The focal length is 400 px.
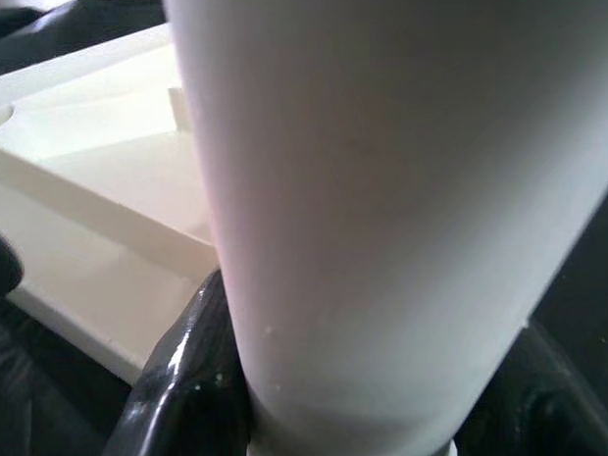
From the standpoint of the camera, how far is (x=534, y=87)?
42 millimetres

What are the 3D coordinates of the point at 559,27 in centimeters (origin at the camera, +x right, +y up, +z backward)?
(2.5, 2.0, -3.9)

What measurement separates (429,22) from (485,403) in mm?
53

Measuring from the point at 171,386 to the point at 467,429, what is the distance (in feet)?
0.15

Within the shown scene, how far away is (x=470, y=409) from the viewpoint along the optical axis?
0.06 metres

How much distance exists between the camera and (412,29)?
4.0 cm

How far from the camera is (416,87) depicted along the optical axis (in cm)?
4.2

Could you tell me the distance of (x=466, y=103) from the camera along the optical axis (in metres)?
0.04

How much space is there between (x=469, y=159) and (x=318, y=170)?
18mm

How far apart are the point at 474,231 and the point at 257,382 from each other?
0.125ft

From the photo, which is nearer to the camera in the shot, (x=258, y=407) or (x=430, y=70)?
(x=430, y=70)

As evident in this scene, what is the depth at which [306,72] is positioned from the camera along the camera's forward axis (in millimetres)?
45

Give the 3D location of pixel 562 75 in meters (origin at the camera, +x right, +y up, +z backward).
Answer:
(0.027, 0.016, -0.042)

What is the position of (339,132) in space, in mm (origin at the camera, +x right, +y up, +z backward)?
(4, 11, -46)

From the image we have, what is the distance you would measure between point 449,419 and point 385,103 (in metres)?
0.05

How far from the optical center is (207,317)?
2.53 inches

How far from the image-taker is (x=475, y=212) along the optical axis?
4.9cm

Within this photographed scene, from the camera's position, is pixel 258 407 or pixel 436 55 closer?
pixel 436 55

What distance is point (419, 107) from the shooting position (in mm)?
43

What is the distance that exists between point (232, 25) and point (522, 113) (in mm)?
34
